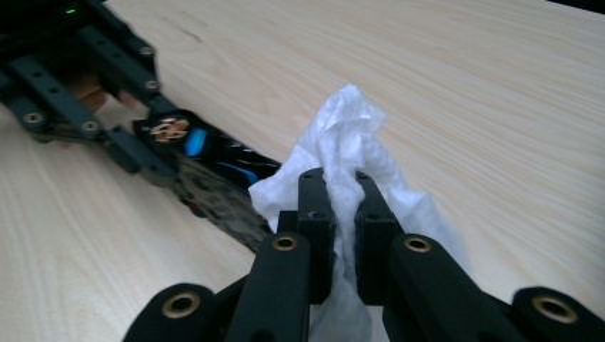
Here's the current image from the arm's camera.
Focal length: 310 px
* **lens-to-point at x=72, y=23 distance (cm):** 16
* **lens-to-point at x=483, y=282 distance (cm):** 16
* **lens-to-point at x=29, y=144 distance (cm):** 24
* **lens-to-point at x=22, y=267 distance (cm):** 18
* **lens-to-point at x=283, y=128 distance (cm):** 24
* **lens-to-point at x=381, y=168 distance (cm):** 11
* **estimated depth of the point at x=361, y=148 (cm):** 10
